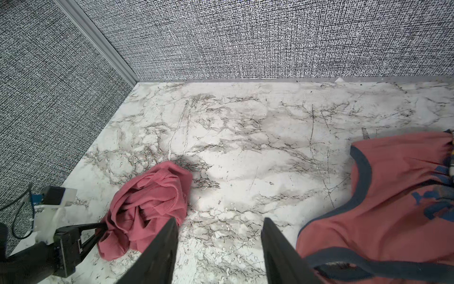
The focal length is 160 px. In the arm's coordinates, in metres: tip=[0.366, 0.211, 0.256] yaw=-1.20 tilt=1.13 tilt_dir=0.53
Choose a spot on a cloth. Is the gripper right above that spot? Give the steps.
Cloth: pixel (149, 204)
Spot straight below the gripper: (261, 250)
Gap right in the image ≈ -0.212 m
Gap up in the image ≈ 0.077 m
Image right, in the arm's axes = (cos(yaw), sin(yaw)) = (cos(-1.20), sin(-1.20)) = (0.362, -0.932)
Image up, in the arm's axes = (-sin(yaw), cos(yaw)) = (0.932, 0.362)
Move = gap right × image right + gap up × image up = -0.212 × (0.362, -0.932) + 0.077 × (0.932, 0.362) = (-0.005, 0.225) m
Goal = tip + move = (0.366, 0.211) + (-0.005, 0.225) = (0.361, 0.436) m
Length of the move = √((-0.005)² + 0.225²) = 0.225 m
Lined up (within 0.02 m)? 0.225 ≥ 0.02, so no
